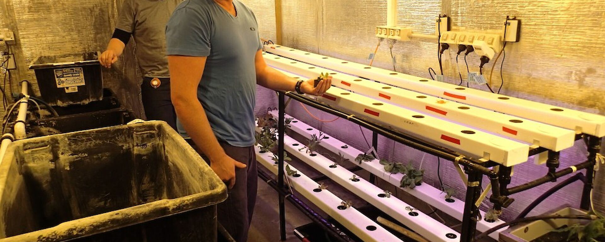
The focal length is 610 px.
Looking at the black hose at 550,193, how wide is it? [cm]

2.4 cm

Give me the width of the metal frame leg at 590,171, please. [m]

0.030 m

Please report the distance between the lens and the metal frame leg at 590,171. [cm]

231.2 cm

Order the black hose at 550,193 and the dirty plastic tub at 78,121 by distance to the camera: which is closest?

The black hose

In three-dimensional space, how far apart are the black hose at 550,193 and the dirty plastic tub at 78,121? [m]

2.193 m

